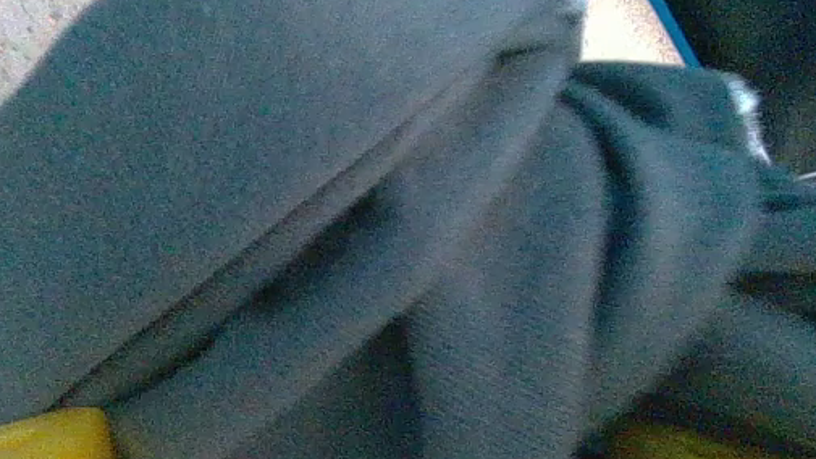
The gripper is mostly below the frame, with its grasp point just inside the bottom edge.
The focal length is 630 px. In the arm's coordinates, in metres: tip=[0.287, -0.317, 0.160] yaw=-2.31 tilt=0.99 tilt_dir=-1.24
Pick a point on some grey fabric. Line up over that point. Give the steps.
Grey fabric: at (311, 210)
Going straight down, the gripper lands at: (357, 448)
Gap right in the image ≈ -0.022 m
Gap up in the image ≈ 0.027 m
Image right, in the arm's axes = (cos(yaw), sin(yaw)) = (cos(-2.31), sin(-2.31)) = (-0.674, -0.739)
Image up, in the arm's axes = (-sin(yaw), cos(yaw)) = (0.739, -0.674)
Move = gap right × image right + gap up × image up = -0.022 × (-0.674, -0.739) + 0.027 × (0.739, -0.674) = (0.035, -0.002) m
Target = tip + move = (0.287, -0.317) + (0.035, -0.002) = (0.322, -0.319) m
Length of the move = √(0.035² + (-0.002)²) = 0.035 m
Already lined up (within 0.02 m)? 0.035 ≥ 0.02, so no
